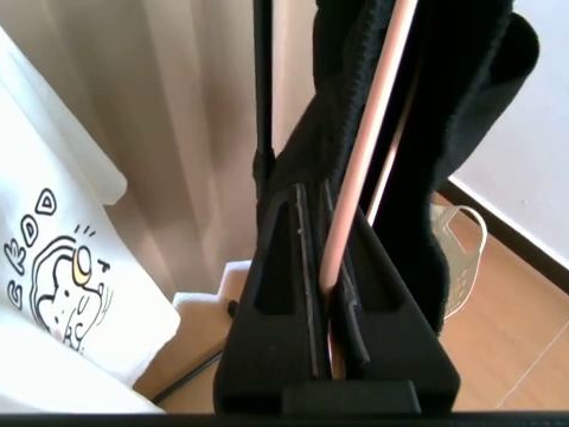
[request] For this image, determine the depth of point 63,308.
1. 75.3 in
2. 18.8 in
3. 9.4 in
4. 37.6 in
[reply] 2
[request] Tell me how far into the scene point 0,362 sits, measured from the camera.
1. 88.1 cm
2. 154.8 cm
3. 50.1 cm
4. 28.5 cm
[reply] 4
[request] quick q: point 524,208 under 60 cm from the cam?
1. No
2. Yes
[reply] 1
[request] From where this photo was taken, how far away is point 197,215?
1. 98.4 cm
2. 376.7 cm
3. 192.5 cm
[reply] 1
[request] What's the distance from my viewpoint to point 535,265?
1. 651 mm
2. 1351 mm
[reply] 2
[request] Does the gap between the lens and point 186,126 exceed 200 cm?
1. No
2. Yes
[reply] 1
